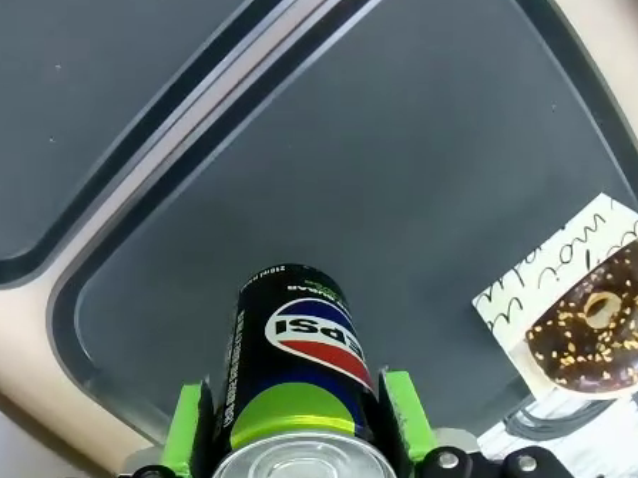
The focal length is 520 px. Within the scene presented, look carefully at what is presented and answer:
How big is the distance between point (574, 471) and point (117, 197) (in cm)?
66.7

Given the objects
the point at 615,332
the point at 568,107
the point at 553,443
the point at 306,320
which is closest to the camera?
the point at 306,320

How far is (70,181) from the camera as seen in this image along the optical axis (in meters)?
0.24

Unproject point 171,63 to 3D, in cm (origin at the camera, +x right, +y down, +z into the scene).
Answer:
(-6.9, -8.4, 22.9)

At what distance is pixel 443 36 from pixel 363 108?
0.06m

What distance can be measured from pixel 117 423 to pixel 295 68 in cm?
24.7

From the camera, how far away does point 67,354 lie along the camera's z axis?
278 millimetres

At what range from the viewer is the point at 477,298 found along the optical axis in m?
0.29

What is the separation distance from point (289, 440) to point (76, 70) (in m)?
0.20

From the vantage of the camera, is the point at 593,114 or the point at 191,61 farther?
the point at 593,114

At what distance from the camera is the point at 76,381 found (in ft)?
0.92

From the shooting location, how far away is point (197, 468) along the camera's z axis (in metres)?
0.11

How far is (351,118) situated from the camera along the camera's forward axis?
0.25m

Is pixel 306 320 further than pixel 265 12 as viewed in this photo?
No

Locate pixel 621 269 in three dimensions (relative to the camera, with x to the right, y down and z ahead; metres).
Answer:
(0.160, 0.015, 0.240)

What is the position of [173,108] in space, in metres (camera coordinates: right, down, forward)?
(-0.070, -0.063, 0.237)

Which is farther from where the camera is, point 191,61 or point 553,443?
point 553,443

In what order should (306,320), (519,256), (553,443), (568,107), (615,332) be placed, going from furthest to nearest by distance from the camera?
(553,443) > (519,256) > (568,107) > (615,332) > (306,320)

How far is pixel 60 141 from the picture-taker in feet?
0.78

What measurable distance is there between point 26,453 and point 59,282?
15.6cm

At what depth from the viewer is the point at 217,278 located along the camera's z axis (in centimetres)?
27.2

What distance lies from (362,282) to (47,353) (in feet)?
0.64

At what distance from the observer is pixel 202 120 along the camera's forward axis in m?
0.24
